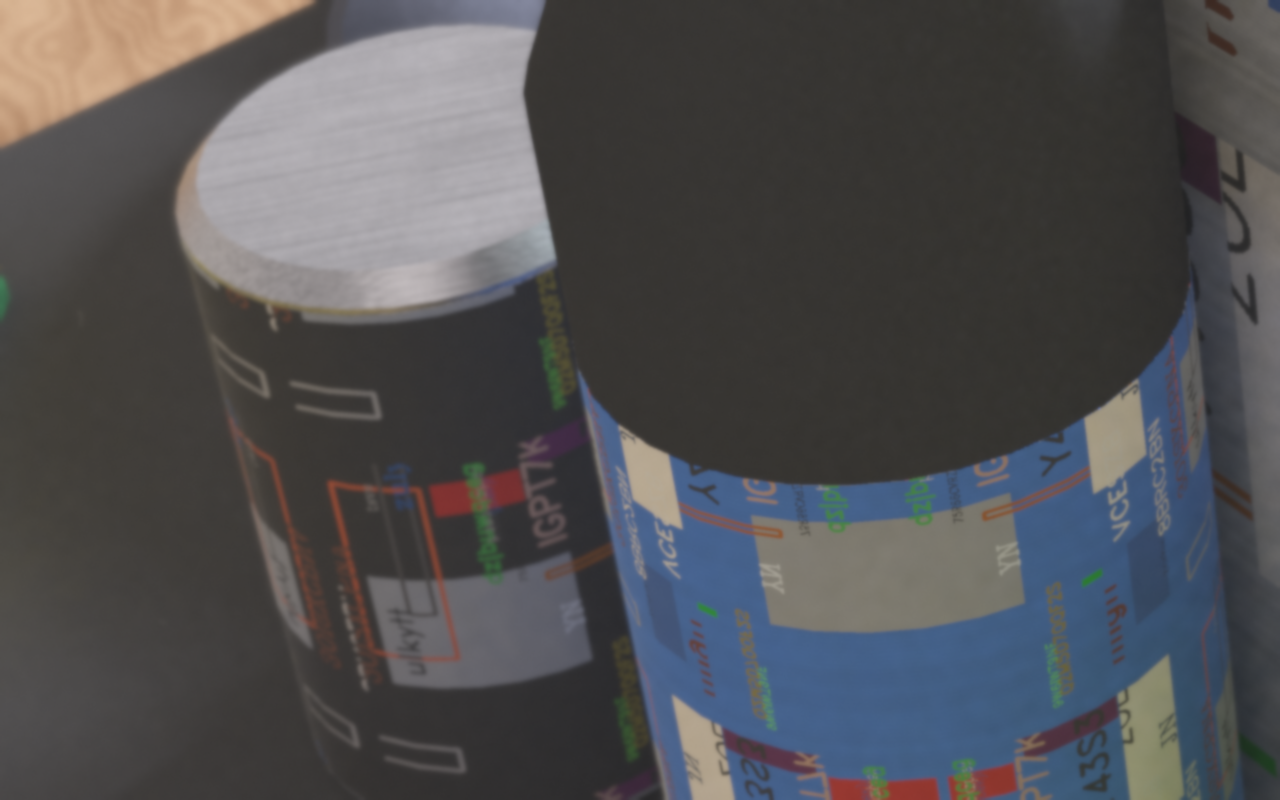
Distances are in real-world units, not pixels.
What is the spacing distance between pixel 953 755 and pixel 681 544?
0.138ft

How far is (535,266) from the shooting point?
24.76 inches

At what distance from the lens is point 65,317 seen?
2.727 ft

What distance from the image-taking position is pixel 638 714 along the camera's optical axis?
68.0 cm

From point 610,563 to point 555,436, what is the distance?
27mm

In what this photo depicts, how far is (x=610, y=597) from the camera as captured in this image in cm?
66.5

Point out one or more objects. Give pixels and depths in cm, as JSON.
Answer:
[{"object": "can", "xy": [417, 424], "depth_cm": 63.9}]

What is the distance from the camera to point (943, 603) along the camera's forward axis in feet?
1.685

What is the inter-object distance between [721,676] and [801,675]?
13 millimetres

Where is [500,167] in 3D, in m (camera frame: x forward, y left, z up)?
(0.644, 0.021, 0.034)

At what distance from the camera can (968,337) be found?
1.617 ft

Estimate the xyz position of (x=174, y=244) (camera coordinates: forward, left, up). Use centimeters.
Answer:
(84.6, 9.0, 3.0)

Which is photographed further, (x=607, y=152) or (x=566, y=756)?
(x=566, y=756)

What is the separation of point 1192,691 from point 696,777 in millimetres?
63

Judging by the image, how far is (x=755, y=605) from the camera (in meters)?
0.520

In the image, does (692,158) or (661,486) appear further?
(661,486)

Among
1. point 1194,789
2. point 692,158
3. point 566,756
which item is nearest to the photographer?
point 692,158

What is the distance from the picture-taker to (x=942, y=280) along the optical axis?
0.487 m
